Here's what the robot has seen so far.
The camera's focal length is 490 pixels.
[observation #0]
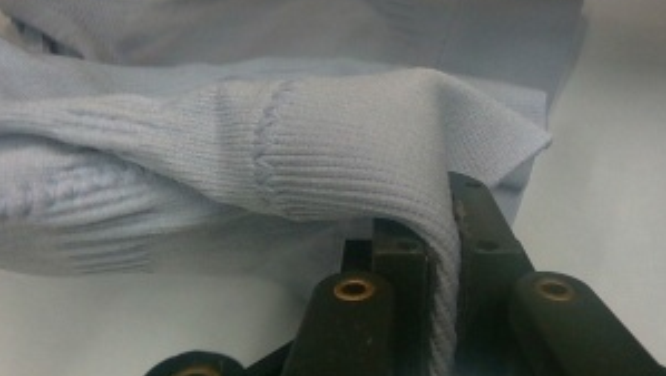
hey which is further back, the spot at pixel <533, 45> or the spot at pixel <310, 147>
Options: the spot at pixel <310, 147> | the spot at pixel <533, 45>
the spot at pixel <533, 45>
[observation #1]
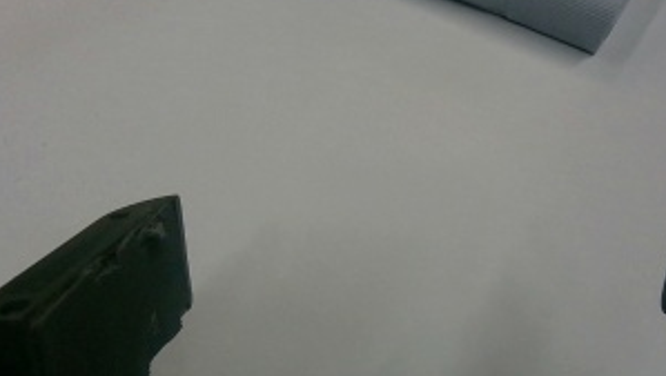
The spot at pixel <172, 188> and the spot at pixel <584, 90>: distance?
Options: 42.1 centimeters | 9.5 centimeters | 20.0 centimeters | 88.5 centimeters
20.0 centimeters
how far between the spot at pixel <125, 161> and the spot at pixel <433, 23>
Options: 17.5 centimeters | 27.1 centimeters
17.5 centimeters
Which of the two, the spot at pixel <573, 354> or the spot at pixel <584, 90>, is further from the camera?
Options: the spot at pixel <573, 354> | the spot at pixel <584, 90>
the spot at pixel <584, 90>
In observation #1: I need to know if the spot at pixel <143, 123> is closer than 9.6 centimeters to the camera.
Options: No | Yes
No
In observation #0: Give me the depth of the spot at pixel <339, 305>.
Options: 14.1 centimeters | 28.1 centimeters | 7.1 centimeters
7.1 centimeters
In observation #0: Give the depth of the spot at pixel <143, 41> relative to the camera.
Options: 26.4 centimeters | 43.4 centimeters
26.4 centimeters
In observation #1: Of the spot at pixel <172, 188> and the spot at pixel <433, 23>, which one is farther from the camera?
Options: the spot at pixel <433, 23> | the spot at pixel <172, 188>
the spot at pixel <433, 23>
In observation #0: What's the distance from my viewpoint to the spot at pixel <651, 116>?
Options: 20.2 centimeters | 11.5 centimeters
20.2 centimeters
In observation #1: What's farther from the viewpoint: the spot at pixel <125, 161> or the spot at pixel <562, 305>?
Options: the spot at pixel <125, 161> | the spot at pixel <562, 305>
the spot at pixel <125, 161>
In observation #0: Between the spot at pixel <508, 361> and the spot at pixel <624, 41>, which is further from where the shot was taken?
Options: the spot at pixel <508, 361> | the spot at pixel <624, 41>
the spot at pixel <624, 41>
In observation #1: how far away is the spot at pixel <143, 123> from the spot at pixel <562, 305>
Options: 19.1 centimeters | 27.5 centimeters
19.1 centimeters
